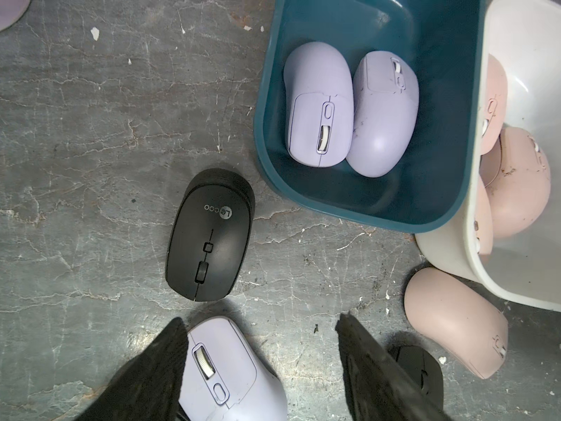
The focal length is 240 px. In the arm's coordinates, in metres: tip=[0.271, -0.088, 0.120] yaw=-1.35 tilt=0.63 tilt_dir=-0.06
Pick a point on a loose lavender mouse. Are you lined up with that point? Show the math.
Loose lavender mouse: pixel (230, 372)
Spot straight below the gripper: (237, 281)
Offset right in the image ~ -0.008 m
Offset up in the image ~ -0.053 m
Image right, in the arm's axes = (cos(yaw), sin(yaw)) = (cos(-1.35), sin(-1.35)) = (0.219, -0.976)
Image up, in the arm's axes = (-sin(yaw), cos(yaw)) = (0.976, 0.219)
Move = offset right * image right + offset up * image up = -0.008 * (0.219, -0.976) + (-0.053) * (0.976, 0.219) = (-0.053, -0.004) m
New position = tip + move = (0.271, -0.088) + (-0.053, -0.004) = (0.218, -0.092) m
Distance to move = sqrt((-0.053)**2 + (-0.004)**2) = 0.053 m
Lined up (within 0.02 m)? 0.053 >= 0.02, so no
